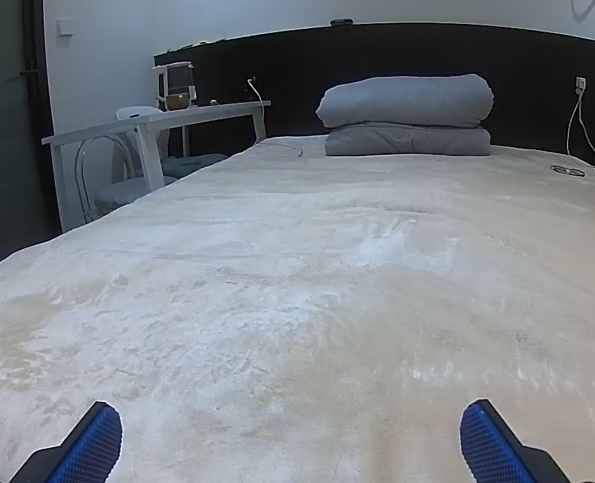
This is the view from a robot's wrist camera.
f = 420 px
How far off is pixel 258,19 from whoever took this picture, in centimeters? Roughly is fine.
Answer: About 207 cm
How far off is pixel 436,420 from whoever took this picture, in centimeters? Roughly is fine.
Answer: About 30 cm
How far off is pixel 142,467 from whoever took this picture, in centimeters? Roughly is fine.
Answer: About 27 cm
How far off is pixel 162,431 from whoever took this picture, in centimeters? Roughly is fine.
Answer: About 31 cm
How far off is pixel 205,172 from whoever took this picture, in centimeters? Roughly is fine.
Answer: About 140 cm
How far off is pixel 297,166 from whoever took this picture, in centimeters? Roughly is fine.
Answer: About 141 cm
